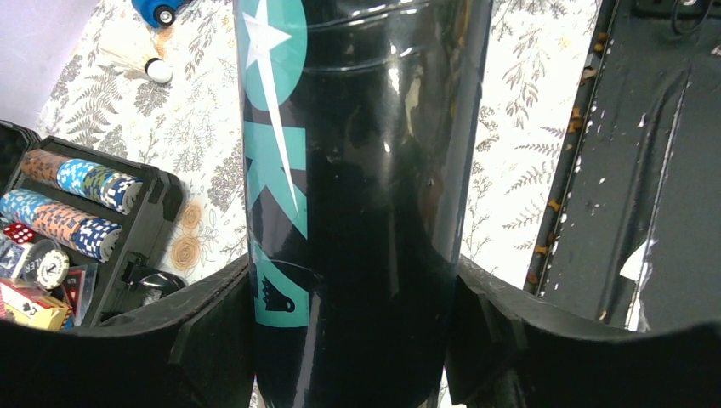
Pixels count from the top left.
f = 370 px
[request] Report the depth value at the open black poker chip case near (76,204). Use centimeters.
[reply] approximately 39.5 cm
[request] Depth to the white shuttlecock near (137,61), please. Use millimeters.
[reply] approximately 459 mm
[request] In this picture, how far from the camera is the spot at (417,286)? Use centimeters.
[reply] approximately 8.8 cm
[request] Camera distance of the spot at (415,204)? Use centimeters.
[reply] approximately 8.1 cm
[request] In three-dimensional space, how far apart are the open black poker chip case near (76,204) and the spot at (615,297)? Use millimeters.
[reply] approximately 522 mm
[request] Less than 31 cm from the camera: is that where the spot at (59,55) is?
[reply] nope
